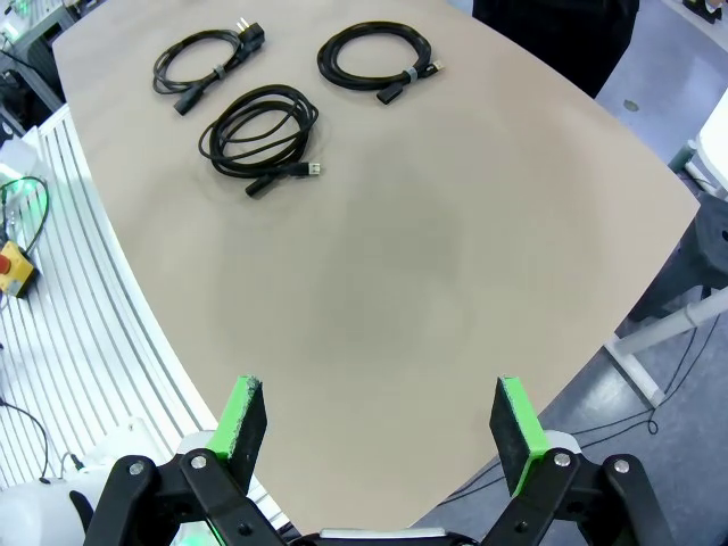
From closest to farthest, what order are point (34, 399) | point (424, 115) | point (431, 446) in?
1. point (431, 446)
2. point (424, 115)
3. point (34, 399)

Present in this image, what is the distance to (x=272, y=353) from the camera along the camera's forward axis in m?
0.380

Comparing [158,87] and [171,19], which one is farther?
[171,19]

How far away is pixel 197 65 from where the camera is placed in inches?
21.22

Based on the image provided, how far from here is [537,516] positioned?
0.079 meters

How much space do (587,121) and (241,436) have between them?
52.8 centimetres

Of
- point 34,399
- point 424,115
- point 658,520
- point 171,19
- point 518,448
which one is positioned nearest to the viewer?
point 658,520

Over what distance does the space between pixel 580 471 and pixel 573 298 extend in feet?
1.042

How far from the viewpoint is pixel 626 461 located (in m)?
0.092

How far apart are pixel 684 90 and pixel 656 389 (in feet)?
5.478

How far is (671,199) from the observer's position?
1.319ft

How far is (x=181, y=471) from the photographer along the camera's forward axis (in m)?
0.101

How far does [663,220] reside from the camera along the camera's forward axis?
0.394m

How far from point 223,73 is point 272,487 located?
52.5 centimetres

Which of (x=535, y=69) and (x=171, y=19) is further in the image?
(x=171, y=19)

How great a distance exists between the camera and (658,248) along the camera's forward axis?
384 mm

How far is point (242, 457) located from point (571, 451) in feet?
0.329

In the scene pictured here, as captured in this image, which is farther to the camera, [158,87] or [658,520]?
[158,87]

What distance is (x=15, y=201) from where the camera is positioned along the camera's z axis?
66.9 centimetres

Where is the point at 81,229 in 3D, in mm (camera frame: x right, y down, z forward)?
(-528, -96, 632)

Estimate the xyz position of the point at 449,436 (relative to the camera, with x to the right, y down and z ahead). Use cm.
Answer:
(7.6, 13.8, 34.3)

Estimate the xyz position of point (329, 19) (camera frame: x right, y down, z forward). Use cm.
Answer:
(-5.5, -40.7, 54.9)

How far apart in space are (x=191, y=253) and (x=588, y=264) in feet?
1.399
